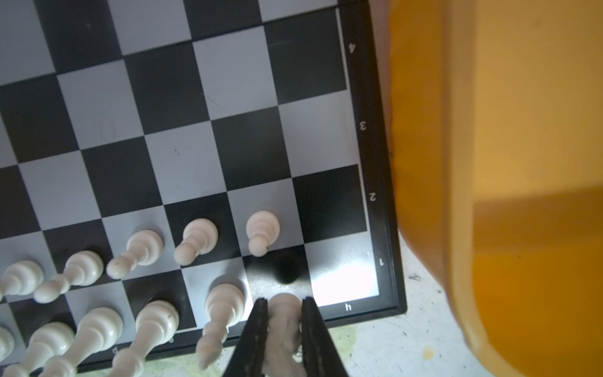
**Question:** Can you measure the white knight at (283, 339) to the board at (163, 87)?
**Answer:** 10.9cm

**Question:** Checking: how far is the white pawns at (263, 227) from my camera right now?
**Answer:** 10.5cm

**Question:** Point (383, 314) is how far from the camera?
**Answer:** 12.7cm

**Question:** Work out how far the board at (163, 87) is from the camera's viewpoint.
**Answer:** 10.0cm

**Question:** please estimate depth for the white knight at (283, 339)
**Answer:** 8.5cm

**Question:** Where along the depth axis is point (112, 34), counting from the camera?
**Answer:** 9.5cm

